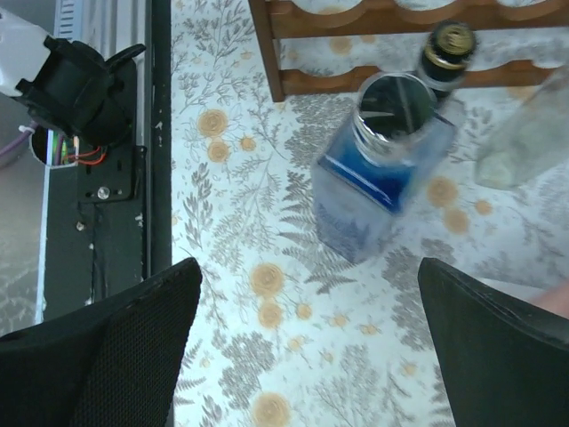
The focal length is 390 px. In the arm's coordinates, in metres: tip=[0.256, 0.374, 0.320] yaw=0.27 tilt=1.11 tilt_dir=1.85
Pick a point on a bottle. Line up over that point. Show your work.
Bottle: pixel (391, 141)
Spot straight below the gripper: (318, 295)
Error right in the image ≈ 0.034 m
Error up in the image ≈ 0.052 m
Image right, in the arm's axes = (cos(yaw), sin(yaw)) = (cos(0.27), sin(0.27)) = (0.964, 0.267)
Image up, in the arm's axes = (-sin(yaw), cos(yaw)) = (-0.267, 0.964)
Move = error right · image right + error up · image up = 0.034 · (0.964, 0.267) + 0.052 · (-0.267, 0.964) = (0.019, 0.059) m
New position = tip + move = (0.256, 0.374) + (0.019, 0.059) = (0.275, 0.433) m
Length of the move = √(0.019² + 0.059²) = 0.062 m
Lined up before the move (within 0.02 m)? 0.062 ≥ 0.02, so no
